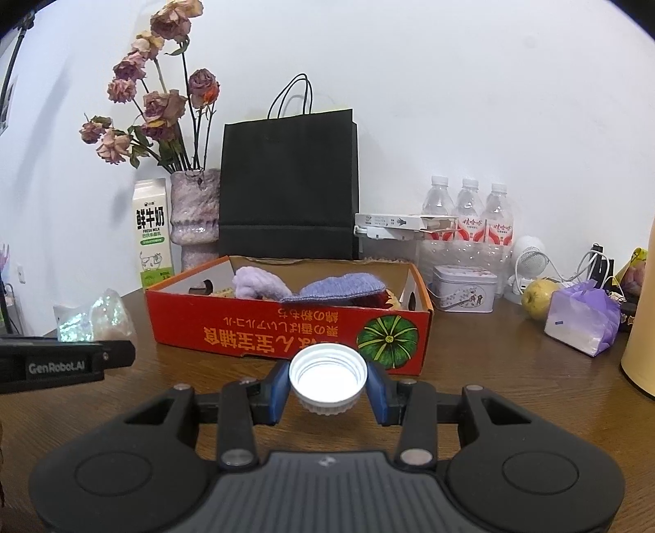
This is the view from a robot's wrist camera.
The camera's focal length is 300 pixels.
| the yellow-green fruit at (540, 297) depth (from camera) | 392 millimetres. |
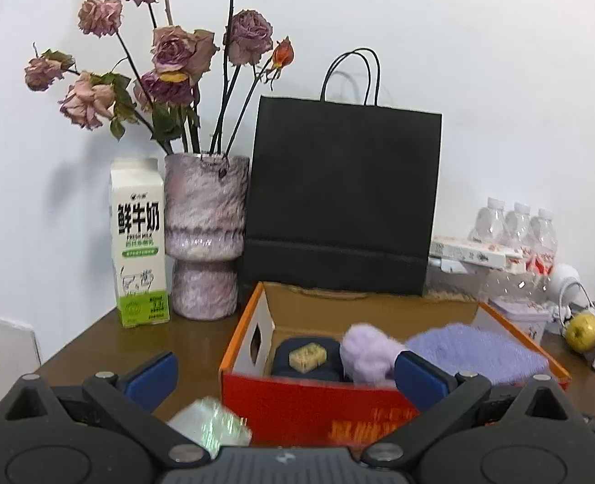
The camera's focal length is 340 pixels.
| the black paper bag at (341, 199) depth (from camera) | 444 millimetres. |
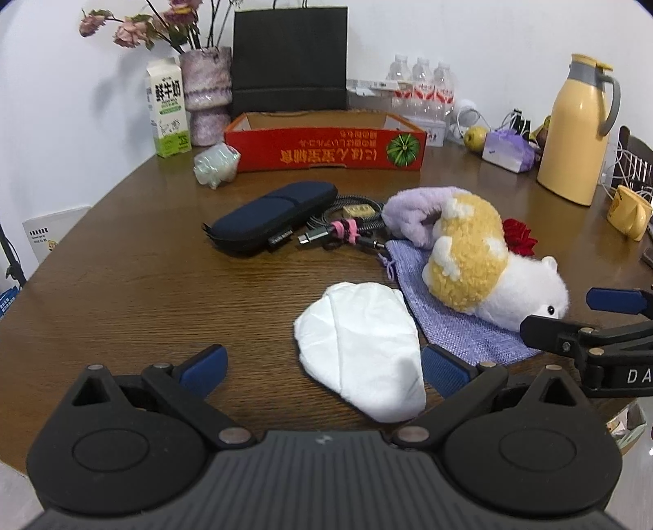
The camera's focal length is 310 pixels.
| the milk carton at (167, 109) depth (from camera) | 526 millimetres. |
